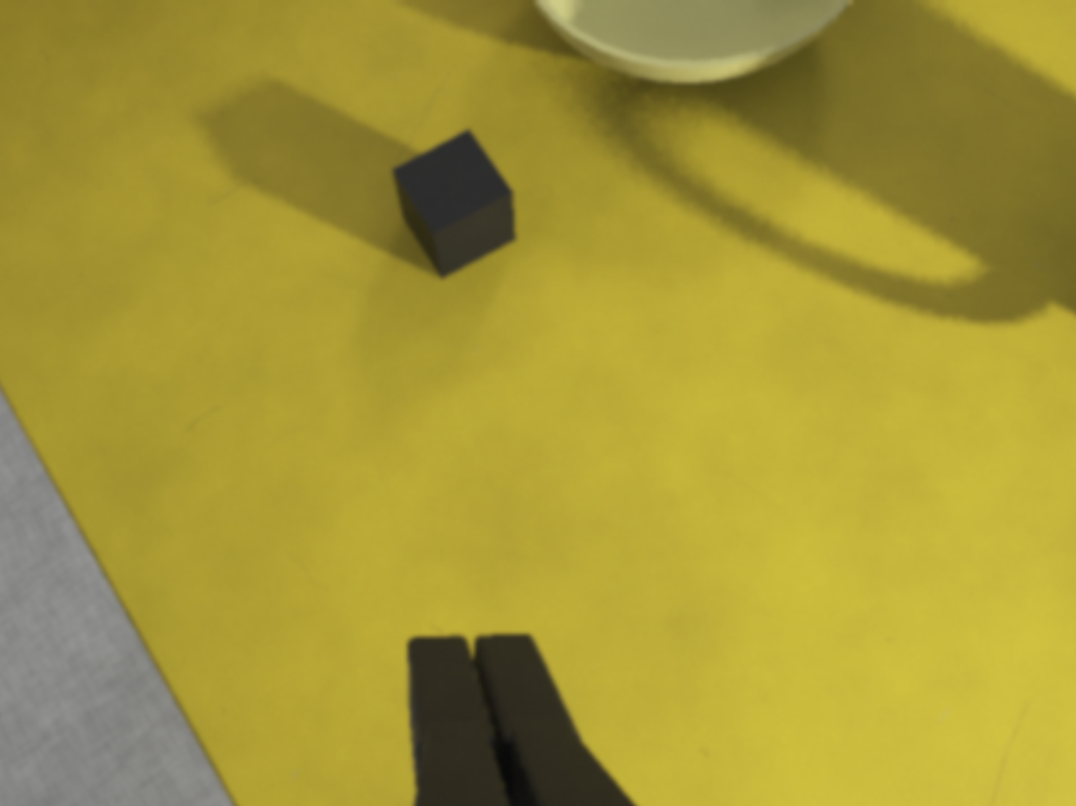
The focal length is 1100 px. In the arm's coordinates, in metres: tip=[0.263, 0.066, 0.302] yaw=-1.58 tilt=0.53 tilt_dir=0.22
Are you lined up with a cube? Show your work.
Cube: pixel (456, 204)
Spot straight below the gripper: (516, 792)
Error right in the picture ≈ -0.005 m
Error up in the picture ≈ 0.202 m
Picture right, in the arm's axes = (cos(yaw), sin(yaw)) = (cos(-1.58), sin(-1.58)) = (-0.009, -1.000)
Picture up, in the arm's axes = (-sin(yaw), cos(yaw)) = (1.000, -0.009)
Move = error right * picture right + error up * picture up = -0.005 * (-0.009, -1.000) + 0.202 * (1.000, -0.009) = (0.202, 0.003) m
New position = tip + move = (0.263, 0.066) + (0.202, 0.003) = (0.465, 0.069) m
Length of the move = sqrt(0.202^2 + 0.003^2) = 0.202 m
Lined up (within 0.02 m)? 0.202 >= 0.02, so no
